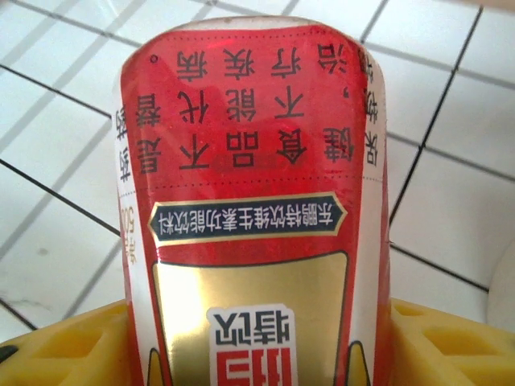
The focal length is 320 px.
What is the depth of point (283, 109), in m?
0.062
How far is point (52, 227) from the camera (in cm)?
30.0
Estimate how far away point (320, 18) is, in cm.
37.0
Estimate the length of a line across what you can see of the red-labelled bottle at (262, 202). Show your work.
True size ≈ 5.6 cm
Endpoints: (120, 206), (386, 199)
Size in pixels = √((386 − 120)² + (206 − 199)²) = 266 px
